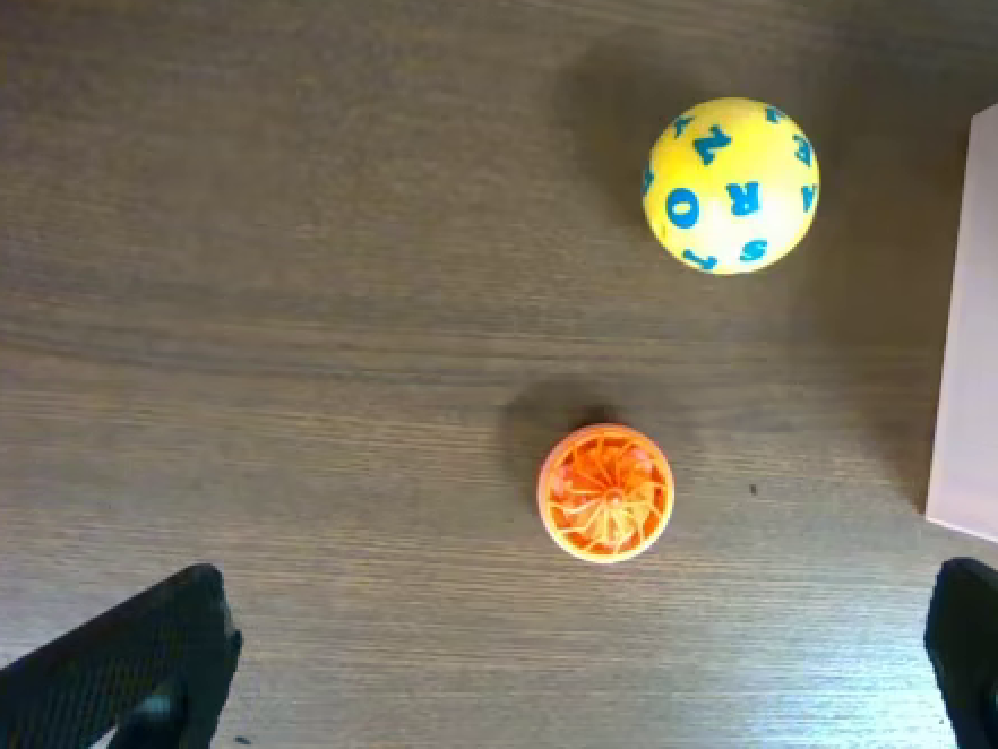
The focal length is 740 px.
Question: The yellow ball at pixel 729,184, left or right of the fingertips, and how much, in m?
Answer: 0.049m to the right.

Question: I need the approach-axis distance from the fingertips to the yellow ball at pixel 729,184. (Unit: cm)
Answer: 18.0cm.

